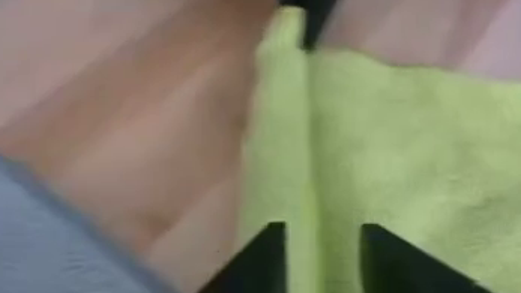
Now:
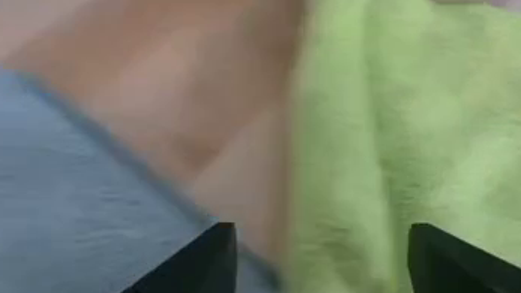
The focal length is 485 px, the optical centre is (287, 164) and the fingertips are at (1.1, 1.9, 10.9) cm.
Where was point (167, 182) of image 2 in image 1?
[128, 251]
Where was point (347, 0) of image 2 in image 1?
[286, 80]
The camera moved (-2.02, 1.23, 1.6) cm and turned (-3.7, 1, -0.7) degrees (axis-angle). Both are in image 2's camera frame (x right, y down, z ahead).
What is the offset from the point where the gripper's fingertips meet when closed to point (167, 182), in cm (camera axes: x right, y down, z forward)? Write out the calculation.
In image 1: (128, 251)
Lens distortion: small
Corrected for the turn = (128, 251) rotated by (3.7, -1, 0.7) degrees = (119, 217)
Shift in x = 119 - 167 = -48 px
Pixels from centre = 119 - 287 = -168 px
Depth = (focal length * move right - pixels from centre * move ahead) / shift = (485 * (-2.02) - (-168) * 1.6) / (-48) = (-979.7 - (-268.8)) / (-48) = -710.9 / (-48) = 14.8 cm
Right of the camera = (x - centre x) * depth / focal length = (167 - 287) * 14.8 / 485 = -3.7 cm
Down from the camera = (y - centre y) * depth / focal length = (182 - 164) * 14.8 / 485 = 0.5 cm
From the fingertips = (right, down, depth) - fingertips = (-3.7, 0.5, 14.8) - (1.1, 1.9, 10.9) = (-4.8, -1.4, 3.9) cm
Between the fingers? no
